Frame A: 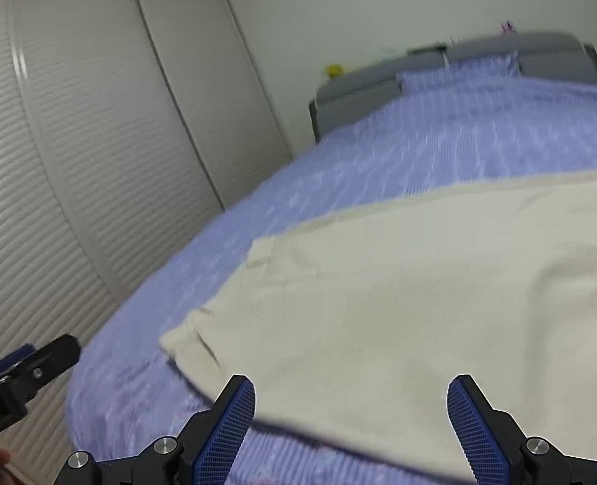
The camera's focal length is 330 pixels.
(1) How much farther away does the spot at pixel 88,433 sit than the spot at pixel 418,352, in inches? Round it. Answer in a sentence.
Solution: Relative to the spot at pixel 418,352, the spot at pixel 88,433 is further back by 5 in.
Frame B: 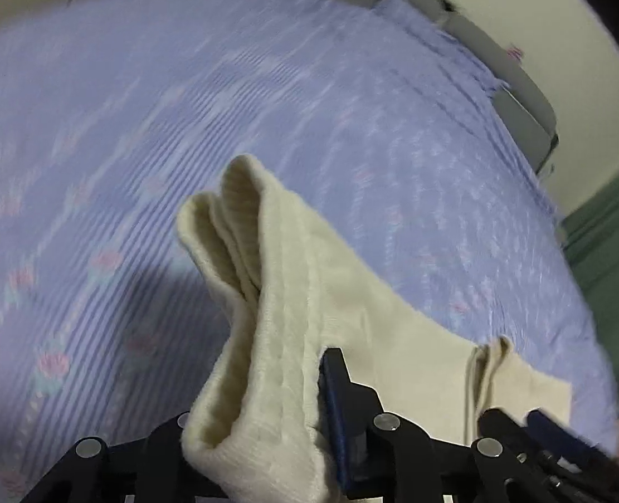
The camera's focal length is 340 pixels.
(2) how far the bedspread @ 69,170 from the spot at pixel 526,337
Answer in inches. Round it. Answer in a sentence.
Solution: The Euclidean distance from the bedspread @ 69,170 to the spot at pixel 526,337 measures 23 in.
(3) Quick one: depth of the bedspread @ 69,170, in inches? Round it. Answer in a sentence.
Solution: Along the camera's viewing axis, the bedspread @ 69,170 is 8 in out.
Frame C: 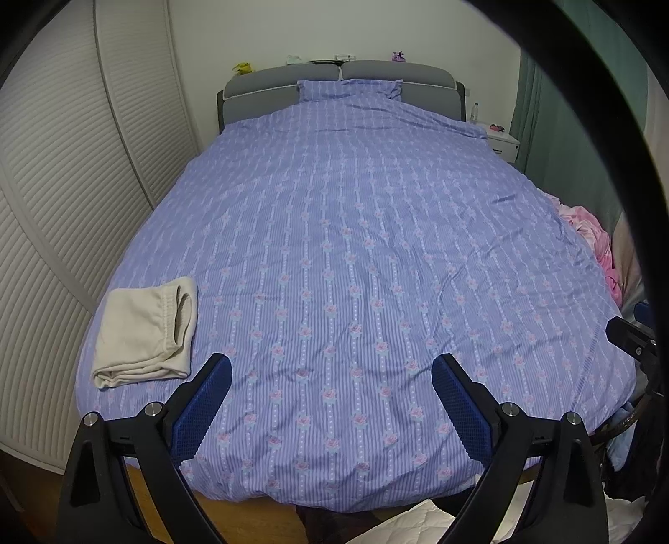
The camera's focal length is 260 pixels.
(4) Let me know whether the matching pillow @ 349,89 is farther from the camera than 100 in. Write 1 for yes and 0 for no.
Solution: 0
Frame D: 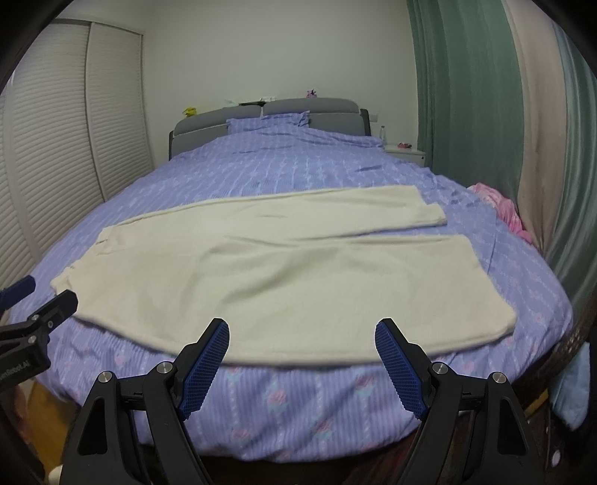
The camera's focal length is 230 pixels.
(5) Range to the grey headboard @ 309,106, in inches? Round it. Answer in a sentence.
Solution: The depth of the grey headboard @ 309,106 is 66 in.
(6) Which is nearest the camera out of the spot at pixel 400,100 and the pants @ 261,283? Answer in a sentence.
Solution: For the spot at pixel 400,100 versus the pants @ 261,283, closer to the camera is the pants @ 261,283.
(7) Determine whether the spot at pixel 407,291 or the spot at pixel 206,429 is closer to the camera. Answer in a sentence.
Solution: Of the spot at pixel 206,429 and the spot at pixel 407,291, the one nearer the lens is the spot at pixel 206,429.
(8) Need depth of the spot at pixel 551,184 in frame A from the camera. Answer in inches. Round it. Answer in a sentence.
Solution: Relative to the camera, the spot at pixel 551,184 in frame A sits at a depth of 14 in.
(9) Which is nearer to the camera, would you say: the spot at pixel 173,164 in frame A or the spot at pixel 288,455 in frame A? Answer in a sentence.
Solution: Of the spot at pixel 173,164 in frame A and the spot at pixel 288,455 in frame A, the shallower in depth is the spot at pixel 288,455 in frame A.
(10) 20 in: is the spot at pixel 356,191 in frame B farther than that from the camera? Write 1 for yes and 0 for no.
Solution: 0
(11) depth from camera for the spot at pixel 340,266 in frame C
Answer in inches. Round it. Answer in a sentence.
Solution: The depth of the spot at pixel 340,266 in frame C is 21 in.
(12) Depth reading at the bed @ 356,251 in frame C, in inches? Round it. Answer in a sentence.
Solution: The distance between the lens and the bed @ 356,251 in frame C is 22 in.
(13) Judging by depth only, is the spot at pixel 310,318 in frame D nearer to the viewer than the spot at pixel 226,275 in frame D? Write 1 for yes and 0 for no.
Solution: 1
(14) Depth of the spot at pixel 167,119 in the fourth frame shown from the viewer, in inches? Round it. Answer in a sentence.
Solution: From the lens, the spot at pixel 167,119 in the fourth frame shown is about 72 in away.
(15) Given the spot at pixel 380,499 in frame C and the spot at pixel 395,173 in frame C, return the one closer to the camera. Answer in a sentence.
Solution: Of the spot at pixel 380,499 in frame C and the spot at pixel 395,173 in frame C, the shallower in depth is the spot at pixel 380,499 in frame C.
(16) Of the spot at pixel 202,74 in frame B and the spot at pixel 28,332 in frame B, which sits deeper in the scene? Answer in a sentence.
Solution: Measured from the camera, the farther of the spot at pixel 202,74 in frame B and the spot at pixel 28,332 in frame B is the spot at pixel 202,74 in frame B.
